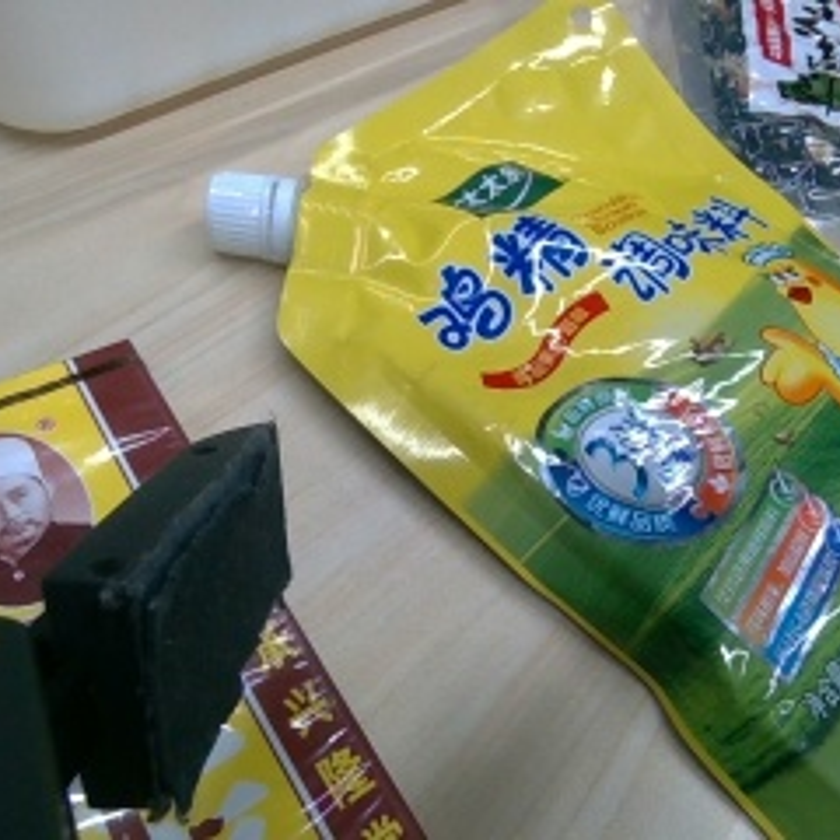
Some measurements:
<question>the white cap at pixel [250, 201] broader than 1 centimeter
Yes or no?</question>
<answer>Yes</answer>
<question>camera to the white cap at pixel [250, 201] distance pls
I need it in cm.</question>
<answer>17.8 centimeters, roughly.</answer>
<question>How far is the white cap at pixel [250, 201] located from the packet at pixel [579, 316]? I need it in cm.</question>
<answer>roughly 8.2 centimeters</answer>
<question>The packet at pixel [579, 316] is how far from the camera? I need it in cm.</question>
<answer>About 17.6 centimeters.</answer>
